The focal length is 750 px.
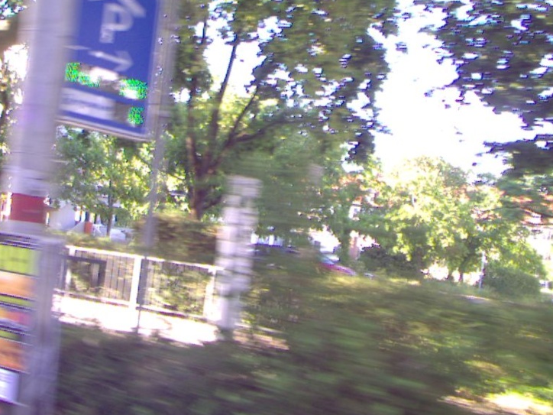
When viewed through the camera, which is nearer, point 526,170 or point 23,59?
point 23,59

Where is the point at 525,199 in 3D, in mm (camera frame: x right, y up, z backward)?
(7718, 196, -24431)

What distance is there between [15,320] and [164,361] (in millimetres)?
1349

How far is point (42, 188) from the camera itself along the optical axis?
4030 mm

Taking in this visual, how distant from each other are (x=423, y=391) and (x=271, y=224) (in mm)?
1120

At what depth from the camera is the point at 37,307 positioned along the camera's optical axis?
12.8 ft

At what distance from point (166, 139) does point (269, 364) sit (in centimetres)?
380

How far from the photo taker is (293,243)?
3.85 metres

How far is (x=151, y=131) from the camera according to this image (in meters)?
7.03

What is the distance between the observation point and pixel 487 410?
13.8 feet

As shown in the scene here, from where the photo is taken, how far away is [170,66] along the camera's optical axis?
25.2 feet

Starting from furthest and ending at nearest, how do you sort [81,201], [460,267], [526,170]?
[460,267]
[81,201]
[526,170]

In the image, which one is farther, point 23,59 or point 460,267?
point 460,267

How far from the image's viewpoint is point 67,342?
16.1 feet

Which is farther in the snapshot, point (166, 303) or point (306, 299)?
point (166, 303)

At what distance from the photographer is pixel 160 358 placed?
507cm

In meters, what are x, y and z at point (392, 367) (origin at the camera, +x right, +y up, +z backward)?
(0.63, -0.85, -4.17)

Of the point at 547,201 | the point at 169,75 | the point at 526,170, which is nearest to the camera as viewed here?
the point at 169,75

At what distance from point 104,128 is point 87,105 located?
0.26 m

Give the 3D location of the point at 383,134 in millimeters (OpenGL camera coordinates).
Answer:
(2845, 1875, -20787)

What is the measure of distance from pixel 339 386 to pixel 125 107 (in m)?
3.42

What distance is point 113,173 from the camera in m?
50.0

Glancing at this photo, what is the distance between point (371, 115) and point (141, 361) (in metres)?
16.3
